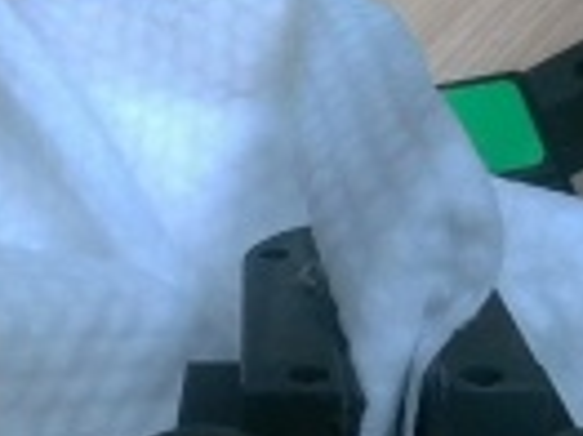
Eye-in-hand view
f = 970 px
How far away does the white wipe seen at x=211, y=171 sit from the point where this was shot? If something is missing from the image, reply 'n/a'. 11.7 cm
